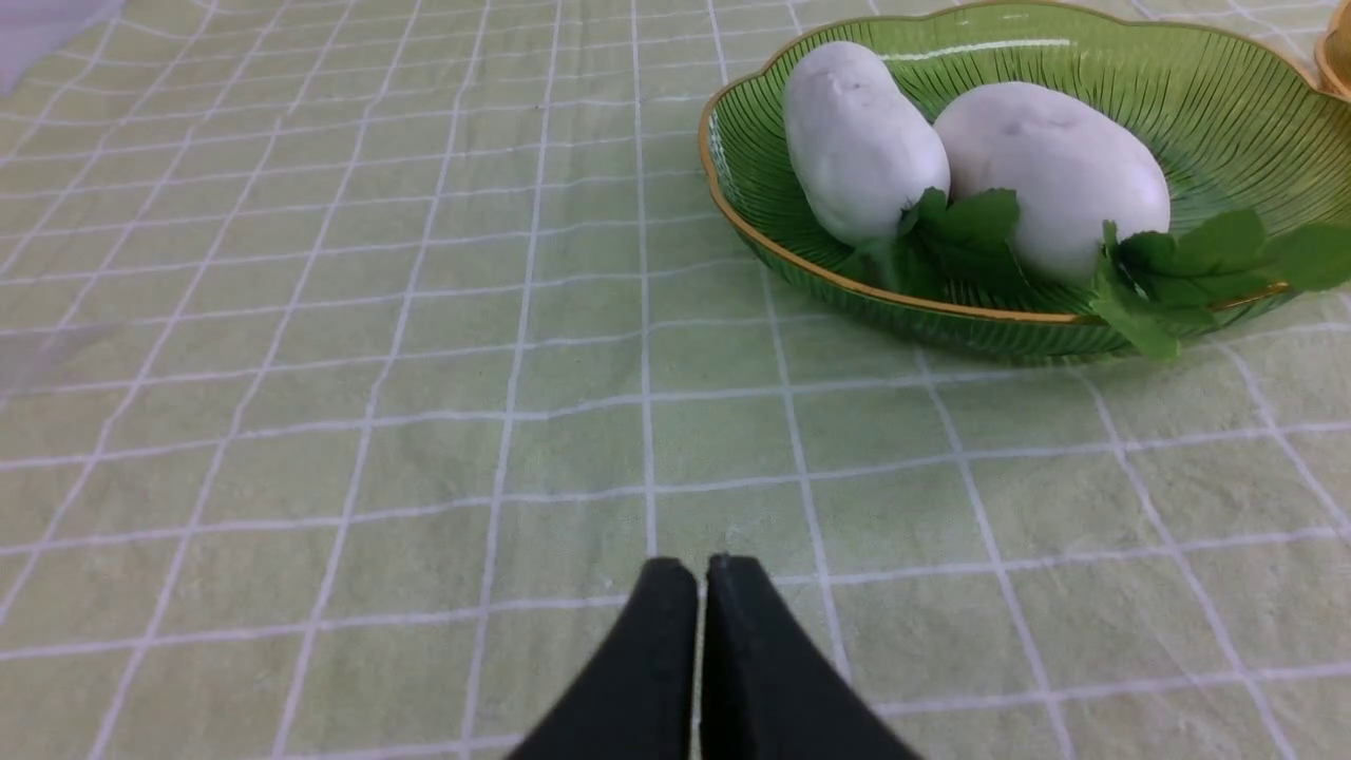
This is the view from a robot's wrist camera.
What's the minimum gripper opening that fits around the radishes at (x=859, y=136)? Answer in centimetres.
4.9 centimetres.
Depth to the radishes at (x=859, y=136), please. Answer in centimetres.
34.1 centimetres.
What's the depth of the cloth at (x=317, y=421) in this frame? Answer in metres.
0.327 metres.
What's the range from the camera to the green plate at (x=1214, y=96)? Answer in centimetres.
40.1 centimetres.
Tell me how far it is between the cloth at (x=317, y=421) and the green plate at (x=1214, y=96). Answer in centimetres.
38.0 centimetres.
